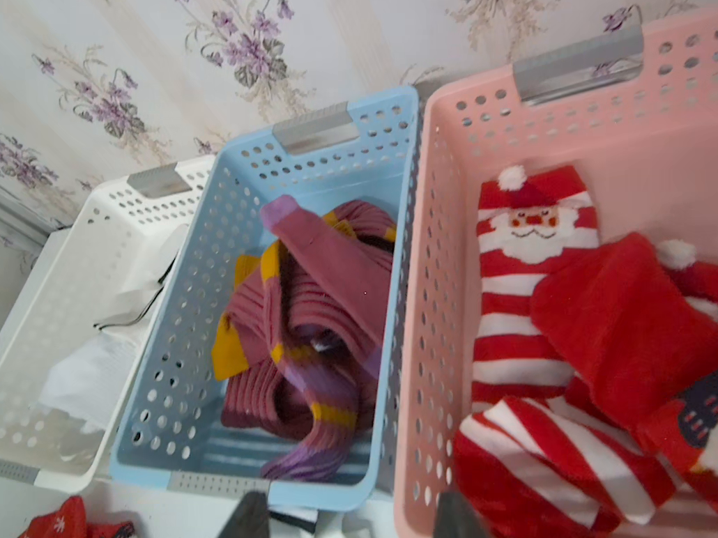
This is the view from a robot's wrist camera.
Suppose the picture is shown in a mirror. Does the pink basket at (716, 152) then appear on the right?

no

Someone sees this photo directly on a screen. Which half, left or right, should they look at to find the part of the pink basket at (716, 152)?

right

